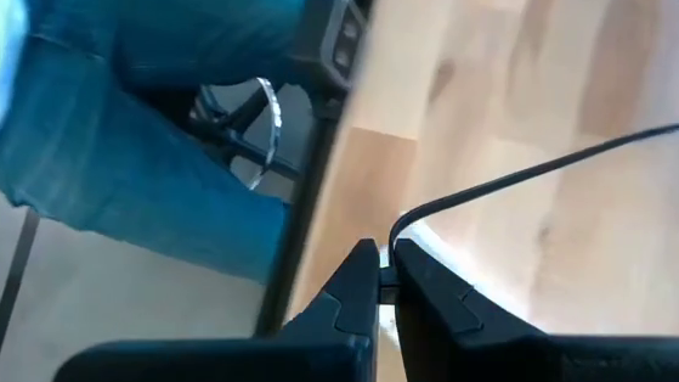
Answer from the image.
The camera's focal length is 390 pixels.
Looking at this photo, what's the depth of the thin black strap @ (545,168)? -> 22.6 centimeters
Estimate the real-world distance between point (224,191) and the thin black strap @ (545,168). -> 45.8 centimeters
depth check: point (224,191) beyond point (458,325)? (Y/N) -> Y
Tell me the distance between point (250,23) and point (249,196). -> 24.5 centimeters
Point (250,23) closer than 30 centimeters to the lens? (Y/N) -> N
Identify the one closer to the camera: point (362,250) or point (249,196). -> point (362,250)
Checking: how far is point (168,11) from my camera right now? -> 52.4 centimeters
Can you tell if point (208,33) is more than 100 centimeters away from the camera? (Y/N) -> N
